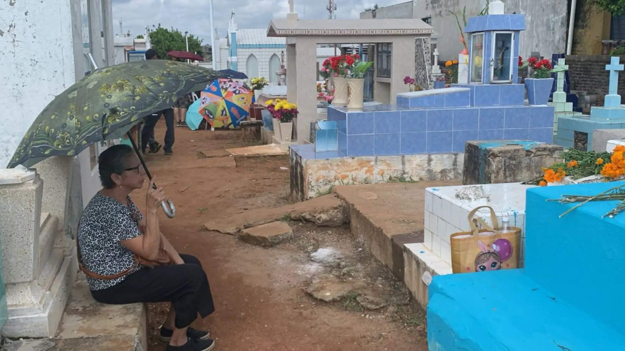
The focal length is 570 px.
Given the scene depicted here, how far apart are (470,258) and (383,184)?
3940 mm

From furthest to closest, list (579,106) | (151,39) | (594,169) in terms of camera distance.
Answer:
1. (151,39)
2. (579,106)
3. (594,169)

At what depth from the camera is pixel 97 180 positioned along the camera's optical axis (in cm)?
556

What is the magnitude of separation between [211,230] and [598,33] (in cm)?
1573

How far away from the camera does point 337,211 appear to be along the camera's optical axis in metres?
6.17

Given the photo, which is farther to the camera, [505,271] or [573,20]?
[573,20]

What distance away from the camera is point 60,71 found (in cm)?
427

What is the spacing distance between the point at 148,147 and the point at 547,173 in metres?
10.5

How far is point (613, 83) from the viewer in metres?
9.15

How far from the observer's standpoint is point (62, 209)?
3836 millimetres

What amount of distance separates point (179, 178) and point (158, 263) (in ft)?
20.4

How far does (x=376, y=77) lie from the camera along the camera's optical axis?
11898 mm

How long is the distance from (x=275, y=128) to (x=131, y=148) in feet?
26.6

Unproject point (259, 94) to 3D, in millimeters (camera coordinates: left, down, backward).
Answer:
(1617, -2474, -17438)

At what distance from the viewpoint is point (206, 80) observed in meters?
3.67

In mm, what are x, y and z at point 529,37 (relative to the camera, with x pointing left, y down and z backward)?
(-7474, -4762, -19641)

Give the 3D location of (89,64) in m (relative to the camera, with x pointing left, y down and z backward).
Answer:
(2.06, -1.03, -5.25)

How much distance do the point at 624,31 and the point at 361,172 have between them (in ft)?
47.8

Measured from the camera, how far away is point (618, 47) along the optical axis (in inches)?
640

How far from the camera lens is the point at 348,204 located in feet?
20.3

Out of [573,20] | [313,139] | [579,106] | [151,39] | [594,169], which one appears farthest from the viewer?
[151,39]

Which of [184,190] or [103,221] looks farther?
[184,190]

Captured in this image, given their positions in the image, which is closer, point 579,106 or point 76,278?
point 76,278
